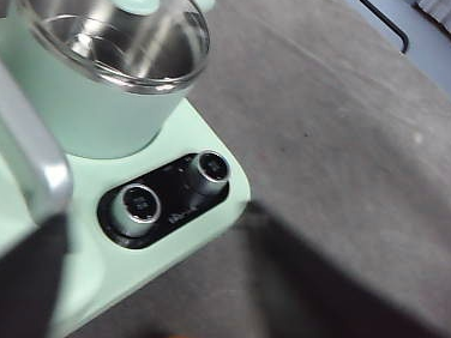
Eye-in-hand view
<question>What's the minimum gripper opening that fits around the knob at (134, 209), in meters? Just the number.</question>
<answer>0.037</answer>
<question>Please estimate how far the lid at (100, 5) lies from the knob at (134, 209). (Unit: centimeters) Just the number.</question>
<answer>15.6</answer>
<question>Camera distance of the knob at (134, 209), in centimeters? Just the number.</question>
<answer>38.2</answer>
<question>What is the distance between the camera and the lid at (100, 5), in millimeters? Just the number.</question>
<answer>419</answer>
